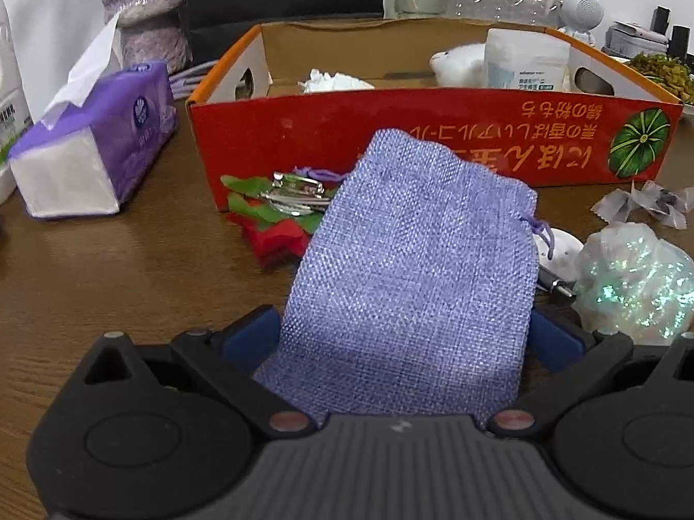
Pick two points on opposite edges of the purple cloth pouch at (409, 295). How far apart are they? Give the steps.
Actual size ≈ 8.9 cm
Edges: (305, 253), (526, 344)
Size in the image = √((526 − 305)² + (344 − 253)²) = 239 px
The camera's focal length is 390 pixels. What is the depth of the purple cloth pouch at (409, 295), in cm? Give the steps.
Distance from the camera = focal length × actual size / size in the image = 390 × 8.9 / 239 = 14.5 cm
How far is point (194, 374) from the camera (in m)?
0.07
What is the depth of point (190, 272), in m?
0.18
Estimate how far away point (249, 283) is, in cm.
17.7
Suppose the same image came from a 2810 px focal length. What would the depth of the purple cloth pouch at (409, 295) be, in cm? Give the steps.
Distance from the camera = focal length × actual size / size in the image = 2810 × 8.9 / 239 = 104.6 cm
